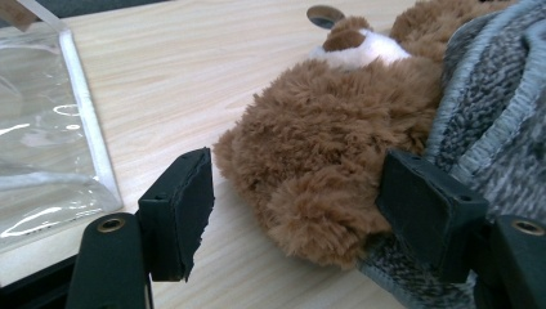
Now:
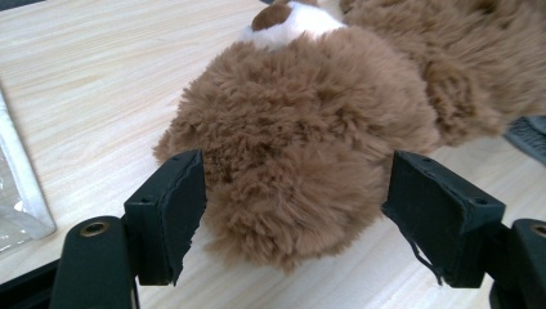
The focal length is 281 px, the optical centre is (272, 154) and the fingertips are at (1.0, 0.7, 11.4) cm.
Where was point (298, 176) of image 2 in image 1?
[371, 179]
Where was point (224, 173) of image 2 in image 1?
[293, 172]
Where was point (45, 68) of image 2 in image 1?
[122, 65]
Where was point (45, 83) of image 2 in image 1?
[121, 77]
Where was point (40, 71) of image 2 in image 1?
[118, 67]
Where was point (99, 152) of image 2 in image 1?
[163, 142]
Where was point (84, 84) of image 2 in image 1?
[154, 82]
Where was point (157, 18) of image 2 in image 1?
[220, 31]
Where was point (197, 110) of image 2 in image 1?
[272, 113]
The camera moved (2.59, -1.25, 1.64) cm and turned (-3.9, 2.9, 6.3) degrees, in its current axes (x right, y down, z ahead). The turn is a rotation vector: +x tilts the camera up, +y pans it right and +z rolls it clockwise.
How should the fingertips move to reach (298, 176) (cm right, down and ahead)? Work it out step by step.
Match in image 1: (371, 179)
Lens distortion: small
Corrected for the turn = (371, 179) rotated by (3.9, -2.9, -6.3) degrees = (356, 150)
Shift in x = 356 - 298 = 58 px
Pixels from centre = 356 - 272 = 84 px
Depth = (focal length × move right - pixels from centre × move ahead) / shift = (281 × 2.59 - 84 × 1.64) / 58 = (727.79 - 137.76) / 58 = 590.03 / 58 = 10.2 cm
Right of the camera = (x - centre x) × depth / focal length = (298 - 272) × 10.2 / 281 = 0.9 cm
Down from the camera = (y - centre y) × depth / focal length = (176 - 154) × 10.2 / 281 = 0.8 cm
From the fingertips = (right, down, depth) - fingertips = (0.9, 0.8, 10.2) - (1.0, 0.7, 11.4) = (-0.1, 0.1, -1.2) cm
Between the fingers? yes
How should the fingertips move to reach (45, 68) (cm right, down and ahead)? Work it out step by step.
Match in image 1: (122, 65)
Lens distortion: small
Corrected for the turn = (122, 65) rotated by (3.9, -2.9, -6.3) degrees = (89, 59)
Shift in x = 89 - 45 = 44 px
Pixels from centre = 89 - 272 = -183 px
Depth = (focal length × move right - pixels from centre × move ahead) / shift = (281 × 2.59 - (-183) × 1.64) / 44 = (727.79 - (-300.12)) / 44 = 1027.91 / 44 = 23.4 cm
Right of the camera ≈ -19.2 cm
Down from the camera ≈ -7.2 cm
From the fingertips = (right, down, depth) - fingertips = (-19.2, -7.2, 23.4) - (1.0, 0.7, 11.4) = (-20.2, -7.9, 12.0) cm
Between the fingers? no
